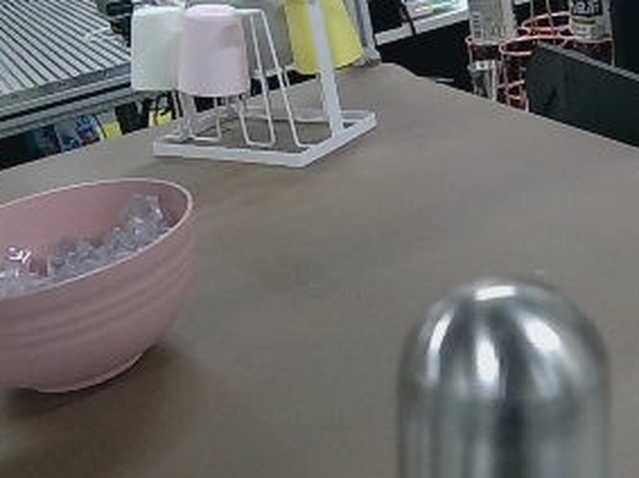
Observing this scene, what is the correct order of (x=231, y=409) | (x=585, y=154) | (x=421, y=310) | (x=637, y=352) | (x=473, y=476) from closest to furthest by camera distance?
1. (x=473, y=476)
2. (x=637, y=352)
3. (x=231, y=409)
4. (x=421, y=310)
5. (x=585, y=154)

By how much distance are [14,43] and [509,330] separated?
7.695 feet

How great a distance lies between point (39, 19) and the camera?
8.490ft

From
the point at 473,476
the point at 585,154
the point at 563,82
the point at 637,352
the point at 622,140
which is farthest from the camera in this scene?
the point at 563,82

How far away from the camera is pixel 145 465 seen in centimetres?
61.4

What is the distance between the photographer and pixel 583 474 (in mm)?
101

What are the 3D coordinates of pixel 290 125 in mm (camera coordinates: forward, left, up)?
(1187, 33, 130)

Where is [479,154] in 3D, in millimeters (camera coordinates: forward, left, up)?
(989, -153, 81)

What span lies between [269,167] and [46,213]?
12.07 inches

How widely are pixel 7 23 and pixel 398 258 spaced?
2046mm

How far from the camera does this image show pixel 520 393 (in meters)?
0.098

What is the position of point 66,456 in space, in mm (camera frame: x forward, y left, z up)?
(641, 149, -129)

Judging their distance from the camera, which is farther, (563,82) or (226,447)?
(563,82)

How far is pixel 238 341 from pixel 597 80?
1.666 feet

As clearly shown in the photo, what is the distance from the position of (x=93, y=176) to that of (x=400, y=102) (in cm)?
35.5

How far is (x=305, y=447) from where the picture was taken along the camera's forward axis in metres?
0.594

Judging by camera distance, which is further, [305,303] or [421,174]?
[421,174]

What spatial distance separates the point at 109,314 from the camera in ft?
2.159

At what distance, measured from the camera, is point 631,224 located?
776 mm

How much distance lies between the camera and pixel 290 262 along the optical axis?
84.0cm

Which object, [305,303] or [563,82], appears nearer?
[305,303]

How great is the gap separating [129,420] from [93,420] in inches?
1.02

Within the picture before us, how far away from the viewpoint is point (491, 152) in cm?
98.2
